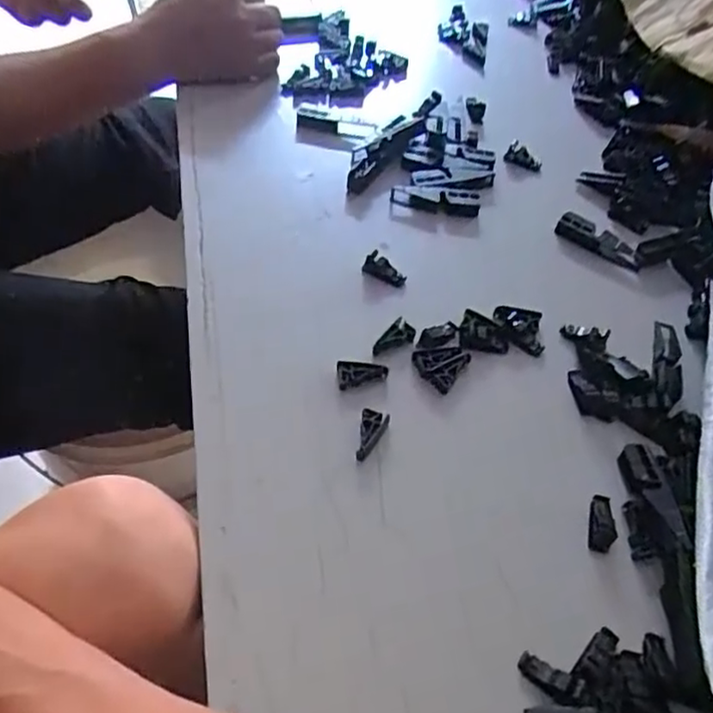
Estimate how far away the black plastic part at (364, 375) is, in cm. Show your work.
Edge pixels: (336, 374), (388, 374)
Real size ≈ 3.0 cm
Size in pixels = 388 − 336 = 52 px
Focal length ≈ 670 px
Distance from the camera = focal length × real size ÷ size in pixels = 670 × 3.0 ÷ 52 = 38.7 cm
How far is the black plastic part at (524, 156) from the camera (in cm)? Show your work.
Edge pixels: (507, 149), (540, 168)
Real size ≈ 3.1 cm
Size in pixels = √((540 − 507)² + (168 − 149)²) = 38 px
Distance from the camera = focal length × real size ÷ size in pixels = 670 × 3.1 ÷ 38 = 54.7 cm
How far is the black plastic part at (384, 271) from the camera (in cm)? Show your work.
Edge pixels: (364, 260), (406, 279)
Real size ≈ 3.0 cm
Size in pixels = √((406 − 364)² + (279 − 260)²) = 46 px
Distance from the camera = focal length × real size ÷ size in pixels = 670 × 3.0 ÷ 46 = 43.7 cm
